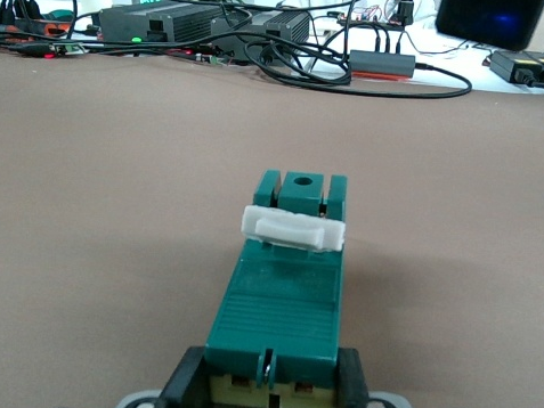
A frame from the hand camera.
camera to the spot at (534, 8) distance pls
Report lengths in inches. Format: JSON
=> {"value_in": 6.7}
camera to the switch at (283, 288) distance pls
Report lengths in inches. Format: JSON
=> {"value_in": 6.4}
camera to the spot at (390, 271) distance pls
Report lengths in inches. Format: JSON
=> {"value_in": 8.8}
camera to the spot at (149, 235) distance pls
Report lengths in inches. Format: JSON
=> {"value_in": 9.9}
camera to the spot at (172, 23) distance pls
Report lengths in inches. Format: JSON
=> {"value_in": 26.5}
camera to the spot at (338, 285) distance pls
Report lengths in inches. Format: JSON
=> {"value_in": 6.5}
